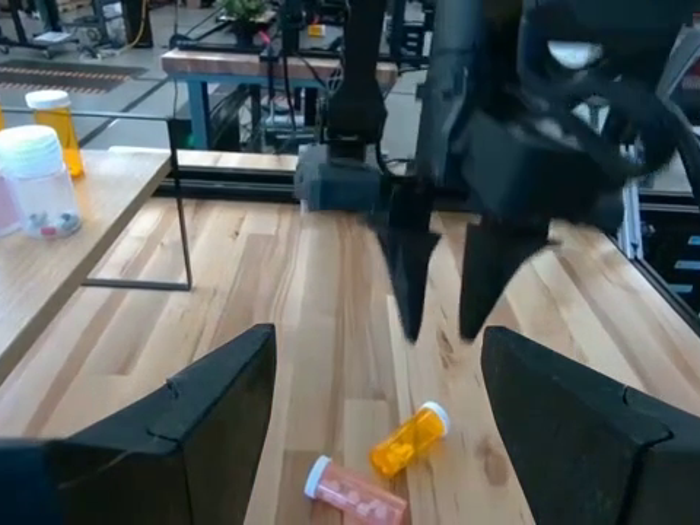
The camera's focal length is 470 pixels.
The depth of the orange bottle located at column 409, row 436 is 343 mm.
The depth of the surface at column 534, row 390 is 84 mm.
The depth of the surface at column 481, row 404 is 391 mm.
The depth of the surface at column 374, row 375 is 410 mm.
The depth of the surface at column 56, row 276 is 260 mm.
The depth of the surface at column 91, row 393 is 373 mm.
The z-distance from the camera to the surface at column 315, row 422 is 365 mm.
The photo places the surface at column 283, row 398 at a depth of 382 mm.
